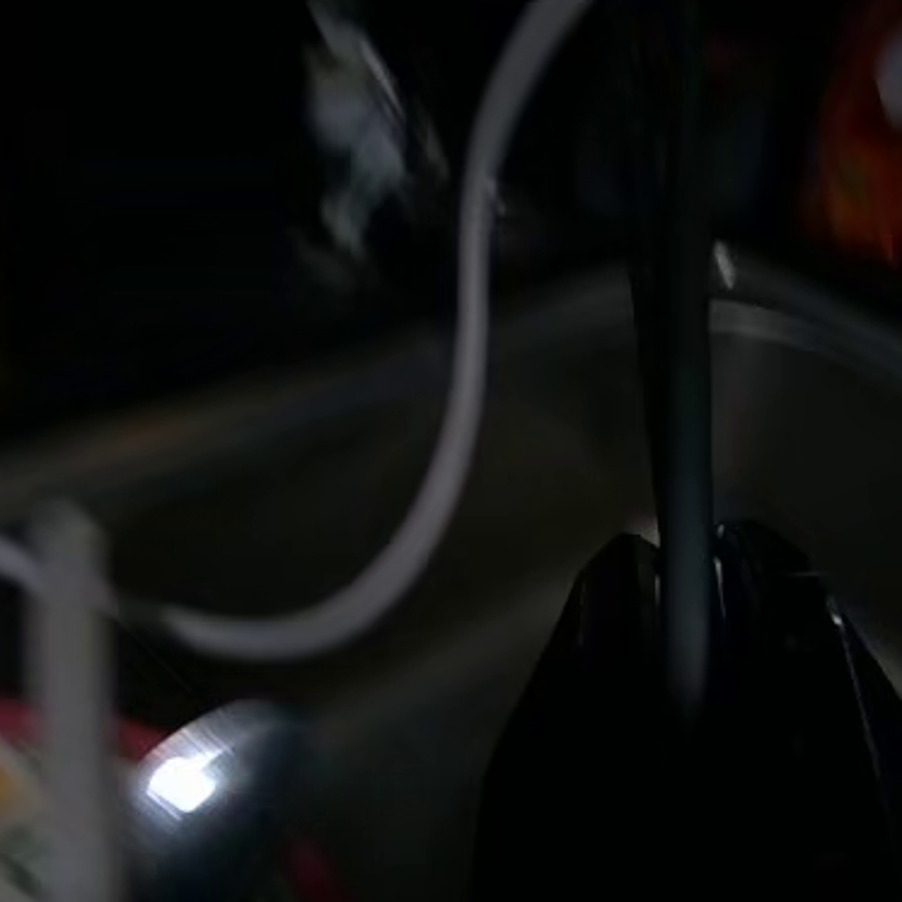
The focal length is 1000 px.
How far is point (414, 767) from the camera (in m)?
0.511
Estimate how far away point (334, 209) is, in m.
0.439
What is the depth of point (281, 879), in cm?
21.5
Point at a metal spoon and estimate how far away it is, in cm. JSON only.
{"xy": [214, 784], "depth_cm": 22.4}
